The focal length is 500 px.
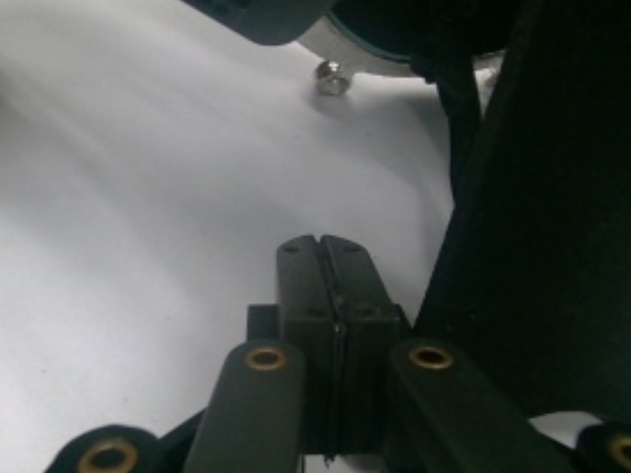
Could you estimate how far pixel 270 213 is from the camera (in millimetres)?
135

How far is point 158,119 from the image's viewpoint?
15.2 cm

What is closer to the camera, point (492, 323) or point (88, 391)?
point (492, 323)

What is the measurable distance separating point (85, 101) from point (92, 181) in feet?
0.113

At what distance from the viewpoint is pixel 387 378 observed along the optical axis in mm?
71

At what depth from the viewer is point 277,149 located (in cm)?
14.9

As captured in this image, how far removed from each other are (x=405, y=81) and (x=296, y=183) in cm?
6.0

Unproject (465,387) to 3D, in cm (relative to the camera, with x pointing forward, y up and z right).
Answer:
(6.5, -1.9, 1.9)

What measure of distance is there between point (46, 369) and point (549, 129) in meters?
0.113

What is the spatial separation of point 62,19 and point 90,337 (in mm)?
130

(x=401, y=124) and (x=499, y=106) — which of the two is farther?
(x=401, y=124)

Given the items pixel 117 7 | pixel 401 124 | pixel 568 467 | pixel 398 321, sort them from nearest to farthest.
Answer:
pixel 568 467 → pixel 398 321 → pixel 401 124 → pixel 117 7

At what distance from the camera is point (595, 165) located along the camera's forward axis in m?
0.094

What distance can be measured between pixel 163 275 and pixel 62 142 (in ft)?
0.189

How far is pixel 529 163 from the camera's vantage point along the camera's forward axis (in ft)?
0.302

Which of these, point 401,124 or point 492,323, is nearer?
point 492,323

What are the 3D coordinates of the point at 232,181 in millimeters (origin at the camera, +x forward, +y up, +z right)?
(141, 16, -24)

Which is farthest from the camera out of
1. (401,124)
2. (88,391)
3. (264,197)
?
(401,124)

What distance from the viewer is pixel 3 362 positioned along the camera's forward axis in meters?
0.105

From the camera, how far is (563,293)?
0.095 meters

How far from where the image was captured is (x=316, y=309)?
0.258 feet

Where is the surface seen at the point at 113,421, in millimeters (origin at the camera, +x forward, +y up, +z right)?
(101, -39, -43)

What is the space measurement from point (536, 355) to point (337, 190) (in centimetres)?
7.2
